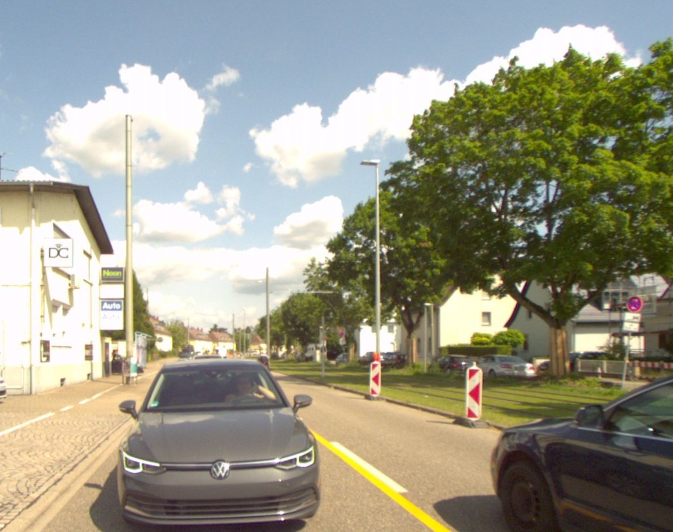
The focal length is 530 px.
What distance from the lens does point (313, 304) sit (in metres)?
72.0

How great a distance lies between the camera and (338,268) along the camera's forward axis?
44531 millimetres

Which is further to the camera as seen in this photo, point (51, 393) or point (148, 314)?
point (148, 314)

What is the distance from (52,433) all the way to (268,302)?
44.0m

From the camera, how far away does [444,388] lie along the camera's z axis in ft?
81.1

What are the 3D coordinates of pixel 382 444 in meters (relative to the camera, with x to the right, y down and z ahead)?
(0.73, 3.07, 9.21)

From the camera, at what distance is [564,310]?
2557 centimetres

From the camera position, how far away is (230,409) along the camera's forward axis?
594 centimetres

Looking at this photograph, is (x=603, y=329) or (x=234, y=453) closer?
(x=234, y=453)

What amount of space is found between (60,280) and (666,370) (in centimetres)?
3481

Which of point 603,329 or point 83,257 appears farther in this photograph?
point 603,329

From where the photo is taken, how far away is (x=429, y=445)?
368 inches

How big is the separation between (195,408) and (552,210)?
2287 cm

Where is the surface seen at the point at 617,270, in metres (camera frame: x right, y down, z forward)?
(11.42, 0.50, 26.62)

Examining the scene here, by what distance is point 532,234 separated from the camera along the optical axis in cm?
2915

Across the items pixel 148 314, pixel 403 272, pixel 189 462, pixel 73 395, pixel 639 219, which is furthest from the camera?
pixel 148 314

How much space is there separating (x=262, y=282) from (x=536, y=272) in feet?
108

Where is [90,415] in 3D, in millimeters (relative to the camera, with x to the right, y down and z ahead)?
(-6386, 3782, 12334)

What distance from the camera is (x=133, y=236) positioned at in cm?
2310

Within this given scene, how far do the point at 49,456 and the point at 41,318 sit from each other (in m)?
11.0

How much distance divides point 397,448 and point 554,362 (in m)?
19.2

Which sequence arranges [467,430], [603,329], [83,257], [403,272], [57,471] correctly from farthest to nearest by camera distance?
[603,329], [403,272], [83,257], [467,430], [57,471]

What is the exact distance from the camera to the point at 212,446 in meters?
4.19
